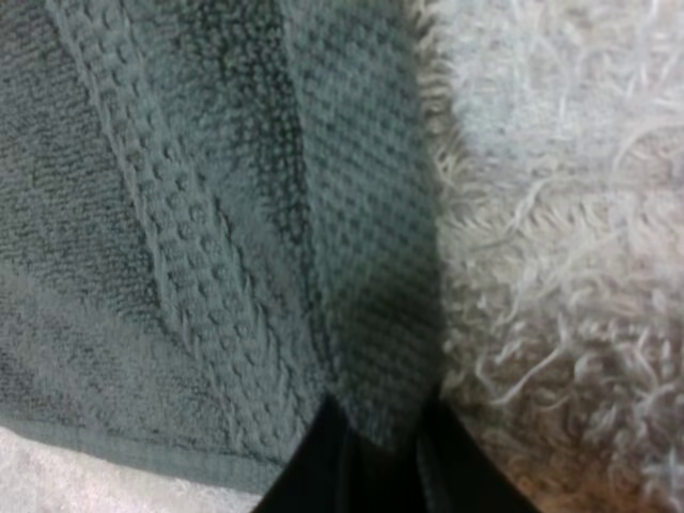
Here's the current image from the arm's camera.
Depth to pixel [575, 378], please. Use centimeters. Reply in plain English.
Around 9.3 cm.

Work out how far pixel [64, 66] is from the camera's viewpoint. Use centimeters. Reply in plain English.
Looks like 13.9 cm.

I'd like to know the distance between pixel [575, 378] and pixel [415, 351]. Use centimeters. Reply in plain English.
Looks like 2.5 cm.

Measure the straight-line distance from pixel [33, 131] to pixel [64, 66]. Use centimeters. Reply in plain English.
The distance is about 2.6 cm.

